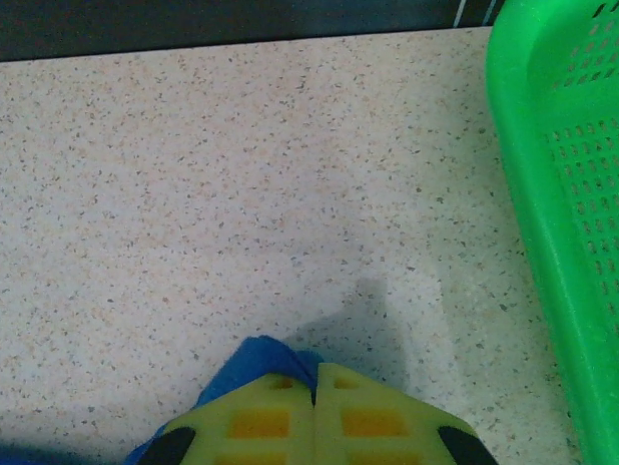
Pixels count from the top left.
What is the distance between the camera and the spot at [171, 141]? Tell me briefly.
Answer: 27.3 cm or so.
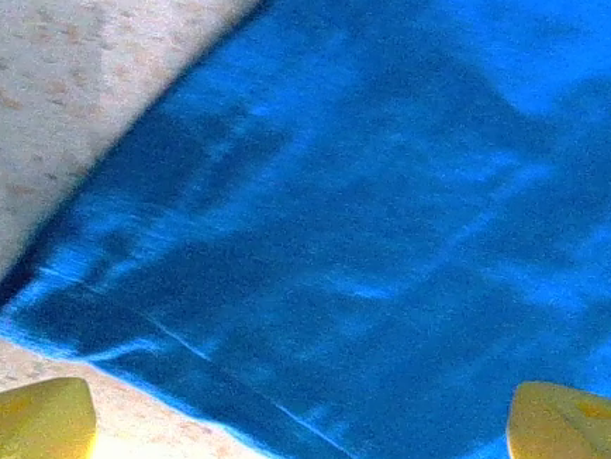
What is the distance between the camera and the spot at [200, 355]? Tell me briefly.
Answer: 12.7 cm or so.
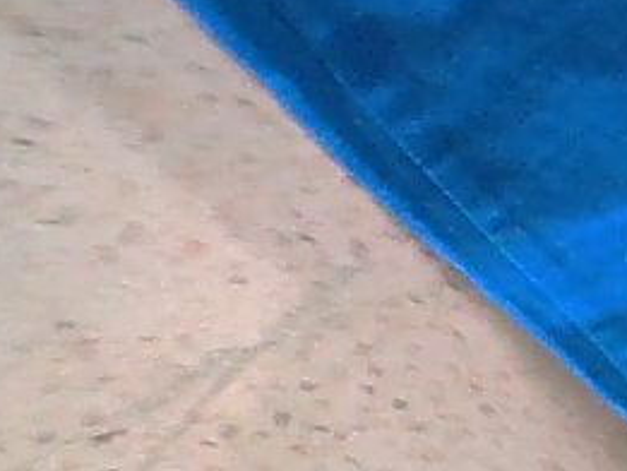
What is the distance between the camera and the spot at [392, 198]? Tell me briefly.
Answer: 21.1 cm or so.
